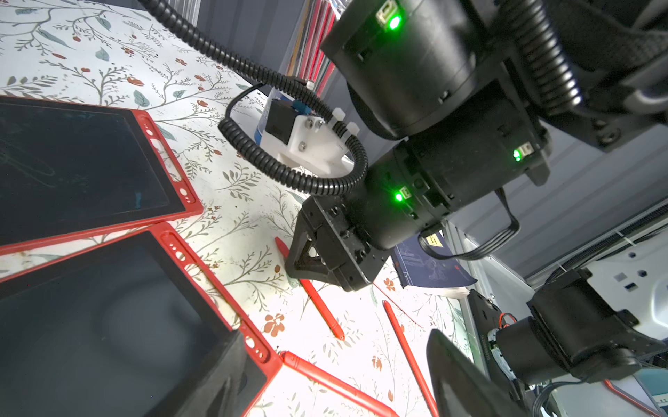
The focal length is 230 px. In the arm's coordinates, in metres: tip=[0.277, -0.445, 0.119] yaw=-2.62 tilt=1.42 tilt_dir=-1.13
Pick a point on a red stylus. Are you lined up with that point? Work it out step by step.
Red stylus: pixel (293, 361)
Spot straight below the gripper: (255, 412)
Offset right in the picture ≈ 0.020 m
Offset up in the picture ≈ 0.031 m
Picture right, in the arm's axes = (cos(yaw), sin(yaw)) = (cos(-2.62), sin(-2.62)) = (-0.867, -0.498)
Picture up, in the arm's axes = (-sin(yaw), cos(yaw)) = (0.498, -0.867)
Move = offset right × picture right + offset up × picture up = 0.020 × (-0.867, -0.498) + 0.031 × (0.498, -0.867) = (-0.002, -0.037) m
Goal = tip + move = (0.277, -0.445) + (-0.002, -0.037) = (0.275, -0.482) m
Length of the move = √((-0.002)² + (-0.037)²) = 0.037 m
Lined up (within 0.02 m)? 0.037 ≥ 0.02, so no
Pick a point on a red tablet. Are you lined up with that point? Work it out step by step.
Red tablet: pixel (87, 181)
Spot straight below the gripper: (255, 412)
Offset right in the picture ≈ -0.168 m
Offset up in the picture ≈ 0.109 m
Picture right, in the arm's axes = (cos(yaw), sin(yaw)) = (cos(-2.62), sin(-2.62)) = (-0.867, -0.498)
Picture up, in the arm's axes = (-sin(yaw), cos(yaw)) = (0.498, -0.867)
Move = offset right × picture right + offset up × picture up = -0.168 × (-0.867, -0.498) + 0.109 × (0.498, -0.867) = (0.200, -0.011) m
Goal = tip + move = (0.277, -0.445) + (0.200, -0.011) = (0.477, -0.456) m
Length of the move = √(0.200² + (-0.011)²) = 0.200 m
Lined up (within 0.02 m)? 0.200 ≥ 0.02, so no
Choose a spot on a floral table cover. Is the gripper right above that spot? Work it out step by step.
Floral table cover: pixel (89, 52)
Spot straight below the gripper: (255, 412)
Offset right in the picture ≈ -0.286 m
Offset up in the picture ≈ 0.279 m
Picture right, in the arm's axes = (cos(yaw), sin(yaw)) = (cos(-2.62), sin(-2.62)) = (-0.867, -0.498)
Picture up, in the arm's axes = (-sin(yaw), cos(yaw)) = (0.498, -0.867)
Move = offset right × picture right + offset up × picture up = -0.286 × (-0.867, -0.498) + 0.279 × (0.498, -0.867) = (0.387, -0.099) m
Goal = tip + move = (0.277, -0.445) + (0.387, -0.099) = (0.664, -0.544) m
Length of the move = √(0.387² + (-0.099)²) = 0.399 m
Lined up (within 0.02 m)? 0.399 ≥ 0.02, so no
